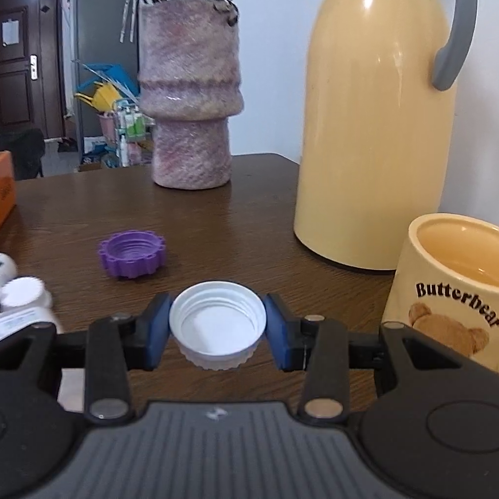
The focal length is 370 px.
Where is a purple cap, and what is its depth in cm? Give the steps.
Pixel: (133, 247)
Endpoints: (100, 261), (165, 247)
Apparent size = √((165 - 100)² + (261 - 247)²) = 66 px
Real size ≈ 5.4 cm
Depth = focal length · real size / apparent size = 370 · 5.4 / 66 = 30.3 cm
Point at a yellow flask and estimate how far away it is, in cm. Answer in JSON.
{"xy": [379, 96], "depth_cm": 23.9}
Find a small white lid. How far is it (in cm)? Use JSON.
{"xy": [24, 292], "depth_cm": 23.4}
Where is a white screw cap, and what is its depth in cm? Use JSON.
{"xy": [217, 325], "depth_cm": 13.3}
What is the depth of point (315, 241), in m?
0.313
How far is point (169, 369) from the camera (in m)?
0.199
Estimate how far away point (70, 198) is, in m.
0.446
